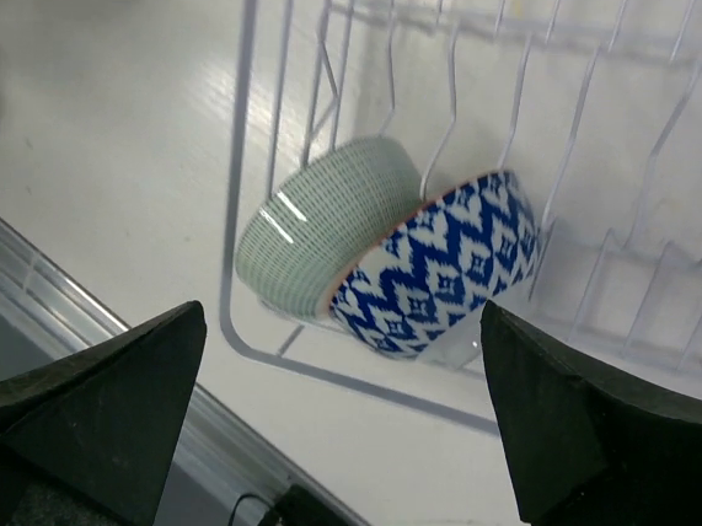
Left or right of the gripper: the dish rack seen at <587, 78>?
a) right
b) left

a)

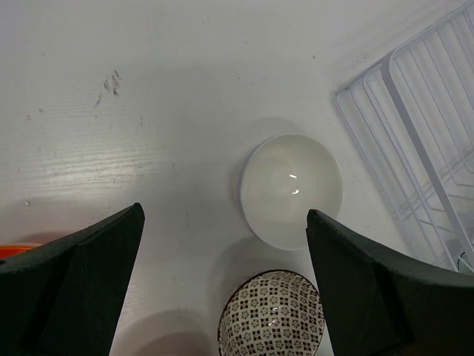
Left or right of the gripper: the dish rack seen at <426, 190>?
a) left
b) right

b)

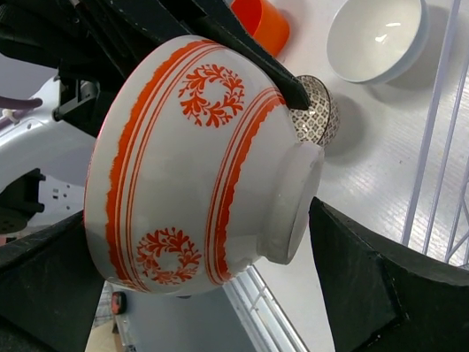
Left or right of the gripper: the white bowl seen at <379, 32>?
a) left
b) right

b)

